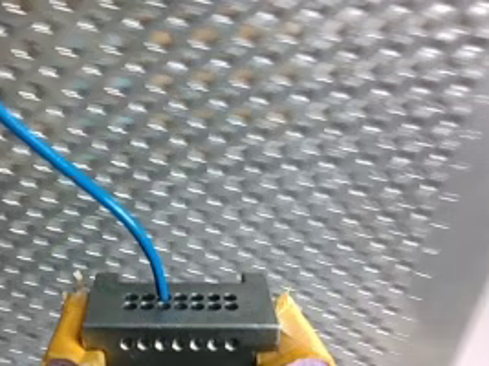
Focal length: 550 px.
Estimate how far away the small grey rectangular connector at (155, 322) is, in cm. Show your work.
Real span ~ 4.4 cm
Endpoints: (85, 322), (277, 322)
Apparent span = 277 - 85 = 192 px
Distance from the camera = focal length * real span / apparent span = 550 * 4.4 / 192 = 12.6 cm
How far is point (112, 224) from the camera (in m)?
0.315
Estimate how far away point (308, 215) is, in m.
0.319
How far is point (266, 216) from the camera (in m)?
0.317
